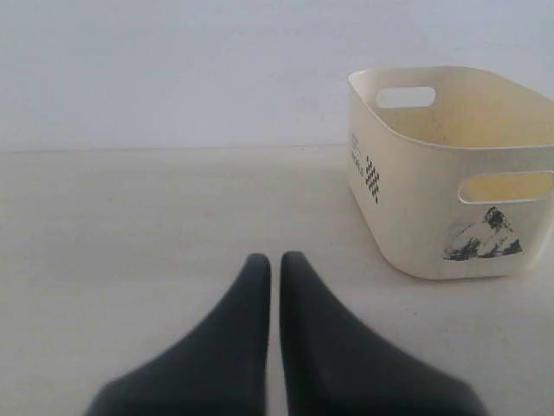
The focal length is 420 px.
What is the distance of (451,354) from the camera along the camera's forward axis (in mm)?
339

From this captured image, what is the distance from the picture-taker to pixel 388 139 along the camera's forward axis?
37.5 cm

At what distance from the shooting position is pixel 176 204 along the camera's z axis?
0.551 meters

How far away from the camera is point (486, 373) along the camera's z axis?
12.71 inches

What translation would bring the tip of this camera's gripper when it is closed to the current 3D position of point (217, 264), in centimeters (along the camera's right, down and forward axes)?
(-6.1, 4.7, 32.1)

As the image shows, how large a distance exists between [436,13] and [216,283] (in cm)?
47.7

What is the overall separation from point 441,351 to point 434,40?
454 millimetres

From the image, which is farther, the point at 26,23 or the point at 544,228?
the point at 26,23

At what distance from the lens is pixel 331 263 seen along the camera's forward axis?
1.434ft

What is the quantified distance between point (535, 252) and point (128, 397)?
0.433 meters

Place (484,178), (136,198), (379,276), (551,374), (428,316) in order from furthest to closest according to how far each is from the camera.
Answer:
(136,198) > (484,178) > (379,276) > (428,316) > (551,374)

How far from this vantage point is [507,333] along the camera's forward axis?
0.356 meters

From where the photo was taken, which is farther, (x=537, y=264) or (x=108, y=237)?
(x=108, y=237)

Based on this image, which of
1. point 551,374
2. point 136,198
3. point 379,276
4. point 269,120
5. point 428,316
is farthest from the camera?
point 269,120

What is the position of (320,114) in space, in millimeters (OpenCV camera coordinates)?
(72, -117, 675)

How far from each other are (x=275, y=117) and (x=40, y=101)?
0.360 meters

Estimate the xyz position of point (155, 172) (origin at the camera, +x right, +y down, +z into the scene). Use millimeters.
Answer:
(-178, -25, 633)

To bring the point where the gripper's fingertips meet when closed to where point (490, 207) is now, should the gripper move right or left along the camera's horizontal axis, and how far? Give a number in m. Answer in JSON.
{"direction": "right", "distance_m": 0.179}

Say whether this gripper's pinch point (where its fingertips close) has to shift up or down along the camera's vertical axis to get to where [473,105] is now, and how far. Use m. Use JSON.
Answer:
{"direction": "up", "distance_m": 0.135}

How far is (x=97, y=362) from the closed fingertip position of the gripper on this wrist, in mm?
287

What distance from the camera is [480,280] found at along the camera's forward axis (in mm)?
412

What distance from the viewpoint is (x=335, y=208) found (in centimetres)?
52.9

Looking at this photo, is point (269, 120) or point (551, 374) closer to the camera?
point (551, 374)

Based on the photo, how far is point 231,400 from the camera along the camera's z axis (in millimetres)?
51

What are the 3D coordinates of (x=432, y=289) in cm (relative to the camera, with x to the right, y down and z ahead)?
(14.7, 9.5, 40.2)

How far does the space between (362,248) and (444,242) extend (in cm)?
9.7
